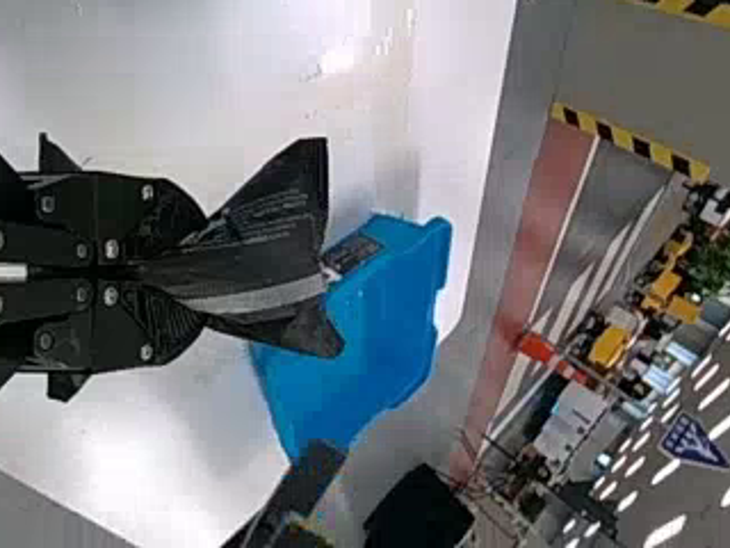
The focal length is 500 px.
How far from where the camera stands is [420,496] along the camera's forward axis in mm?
4005

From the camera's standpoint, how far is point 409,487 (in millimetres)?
4064

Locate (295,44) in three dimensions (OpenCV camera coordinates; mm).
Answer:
(-48, -159, 339)

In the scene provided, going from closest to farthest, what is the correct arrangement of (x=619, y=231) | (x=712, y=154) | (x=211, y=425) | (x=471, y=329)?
(x=211, y=425)
(x=712, y=154)
(x=471, y=329)
(x=619, y=231)

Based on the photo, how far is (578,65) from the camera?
2327 millimetres

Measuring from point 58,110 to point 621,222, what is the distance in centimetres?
591.9

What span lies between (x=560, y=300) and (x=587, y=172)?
6.347ft

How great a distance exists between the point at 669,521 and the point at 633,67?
5.01 metres

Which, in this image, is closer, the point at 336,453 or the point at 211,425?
the point at 336,453

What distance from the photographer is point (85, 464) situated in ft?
1.33

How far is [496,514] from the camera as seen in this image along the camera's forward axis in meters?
5.71

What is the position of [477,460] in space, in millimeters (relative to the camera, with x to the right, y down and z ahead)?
(1332, 2201, 5828)

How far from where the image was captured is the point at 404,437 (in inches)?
148.37

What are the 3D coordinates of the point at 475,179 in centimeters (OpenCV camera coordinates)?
(14.4, -12.3, 64.3)

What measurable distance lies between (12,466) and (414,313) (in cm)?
41.6

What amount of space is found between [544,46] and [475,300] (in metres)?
1.64

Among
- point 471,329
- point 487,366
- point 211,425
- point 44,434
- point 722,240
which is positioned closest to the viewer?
point 44,434

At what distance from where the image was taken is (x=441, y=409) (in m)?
4.10

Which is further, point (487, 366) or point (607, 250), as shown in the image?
point (607, 250)

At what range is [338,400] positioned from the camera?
2.174 ft

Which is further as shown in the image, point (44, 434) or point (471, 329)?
point (471, 329)

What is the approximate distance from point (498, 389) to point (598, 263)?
1856mm

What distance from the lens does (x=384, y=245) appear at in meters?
0.47
